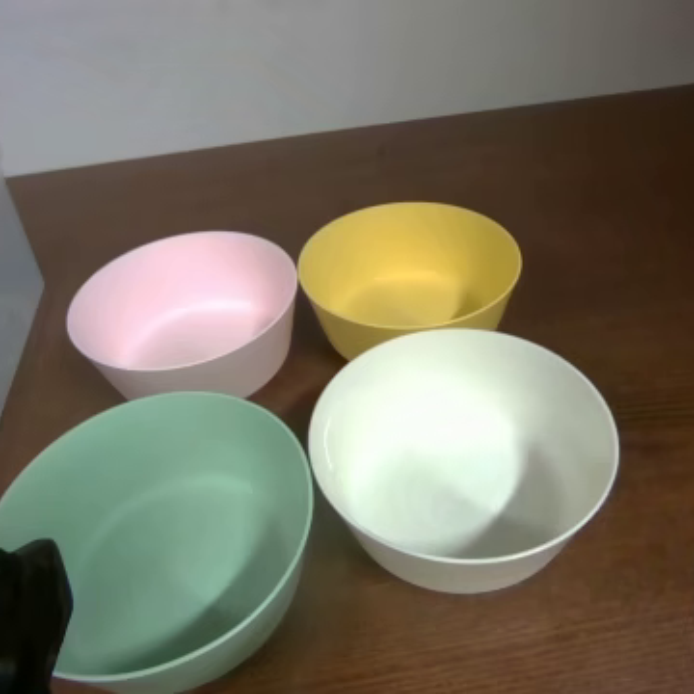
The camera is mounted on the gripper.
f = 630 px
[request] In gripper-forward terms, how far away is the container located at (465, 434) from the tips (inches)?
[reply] 7.2
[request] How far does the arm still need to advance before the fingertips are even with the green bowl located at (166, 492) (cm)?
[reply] 15.7
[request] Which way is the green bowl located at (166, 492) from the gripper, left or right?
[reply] left
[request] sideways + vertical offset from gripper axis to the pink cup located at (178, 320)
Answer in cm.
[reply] 11.7 left, 7.3 down
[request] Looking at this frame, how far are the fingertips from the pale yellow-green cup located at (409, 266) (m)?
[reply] 0.314
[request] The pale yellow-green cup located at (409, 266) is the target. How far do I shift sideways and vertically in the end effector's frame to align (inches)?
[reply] 0.9 right, 1.9 down
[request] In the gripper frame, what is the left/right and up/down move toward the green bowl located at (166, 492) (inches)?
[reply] 3.6 left, 4.2 down
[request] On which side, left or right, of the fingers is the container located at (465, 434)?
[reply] right
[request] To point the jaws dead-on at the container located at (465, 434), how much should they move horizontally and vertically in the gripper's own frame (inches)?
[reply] 1.8 right, 3.6 down
